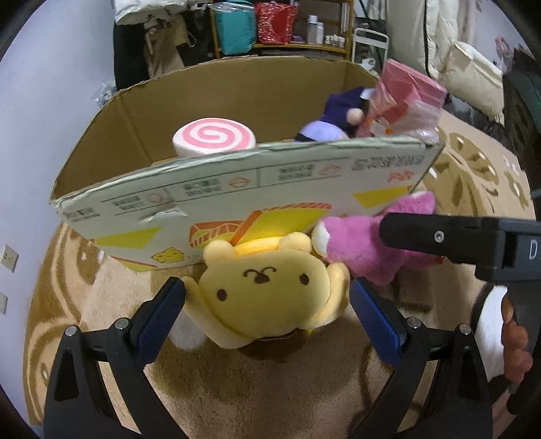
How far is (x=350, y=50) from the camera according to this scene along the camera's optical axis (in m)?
0.723

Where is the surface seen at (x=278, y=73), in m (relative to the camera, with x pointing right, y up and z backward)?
(0.011, 0.144, -0.167)

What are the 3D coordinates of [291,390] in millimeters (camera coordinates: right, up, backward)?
(17, -118, -109)

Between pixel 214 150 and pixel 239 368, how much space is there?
167mm

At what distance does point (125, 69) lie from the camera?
585mm

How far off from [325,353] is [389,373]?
0.198 ft

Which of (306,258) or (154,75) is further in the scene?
(154,75)

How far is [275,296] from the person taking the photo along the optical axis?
4.24 inches

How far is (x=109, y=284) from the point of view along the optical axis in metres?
0.149

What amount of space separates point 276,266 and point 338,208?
2.13 inches

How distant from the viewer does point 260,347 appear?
0.127 metres

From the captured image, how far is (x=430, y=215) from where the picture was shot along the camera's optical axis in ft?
0.255

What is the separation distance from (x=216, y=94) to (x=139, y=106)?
0.081m

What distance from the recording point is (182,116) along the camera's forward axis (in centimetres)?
18.5

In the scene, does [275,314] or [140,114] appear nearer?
[275,314]

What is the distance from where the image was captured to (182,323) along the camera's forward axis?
5.34 inches

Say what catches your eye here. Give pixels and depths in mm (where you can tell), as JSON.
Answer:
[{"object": "pale wall", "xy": [40, 118]}, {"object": "bagged pink pack", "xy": [405, 91], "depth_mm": 78}, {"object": "yellow plush dog", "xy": [270, 303], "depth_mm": 107}, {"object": "purple plush", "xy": [341, 107], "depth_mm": 139}, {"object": "cardboard box", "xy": [236, 161], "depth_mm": 77}, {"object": "pink-swirl roll plush", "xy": [213, 137], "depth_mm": 167}]

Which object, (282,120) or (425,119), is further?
(282,120)
